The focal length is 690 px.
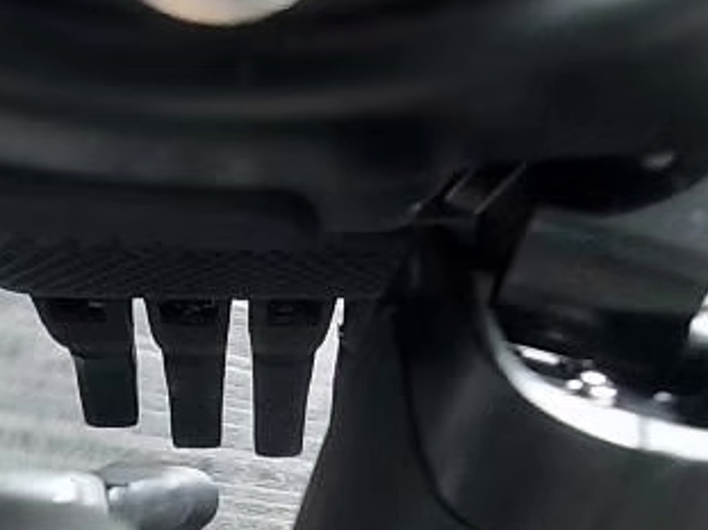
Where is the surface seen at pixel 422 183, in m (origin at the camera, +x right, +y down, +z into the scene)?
(0.005, -0.006, 0.060)

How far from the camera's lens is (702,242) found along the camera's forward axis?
0.066m

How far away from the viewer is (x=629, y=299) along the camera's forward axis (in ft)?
0.219

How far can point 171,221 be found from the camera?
0.065 m

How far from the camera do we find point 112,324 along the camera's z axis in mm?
117

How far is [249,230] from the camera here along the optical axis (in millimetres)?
66

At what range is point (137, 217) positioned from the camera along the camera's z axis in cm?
6.4

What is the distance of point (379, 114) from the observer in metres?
0.056

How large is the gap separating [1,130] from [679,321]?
62 mm

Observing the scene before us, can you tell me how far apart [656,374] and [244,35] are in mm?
49

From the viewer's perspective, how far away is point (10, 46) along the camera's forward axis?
49 mm

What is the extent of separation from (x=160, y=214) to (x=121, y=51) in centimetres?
1.7

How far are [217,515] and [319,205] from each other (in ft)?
1.909

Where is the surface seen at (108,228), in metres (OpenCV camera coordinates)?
(-0.023, -0.003, 0.065)

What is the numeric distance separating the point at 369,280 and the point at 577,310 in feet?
0.079

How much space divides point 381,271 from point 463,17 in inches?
1.30

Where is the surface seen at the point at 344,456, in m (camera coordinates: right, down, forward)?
(-0.001, 0.021, 0.072)

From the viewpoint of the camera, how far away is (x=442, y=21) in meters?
0.053
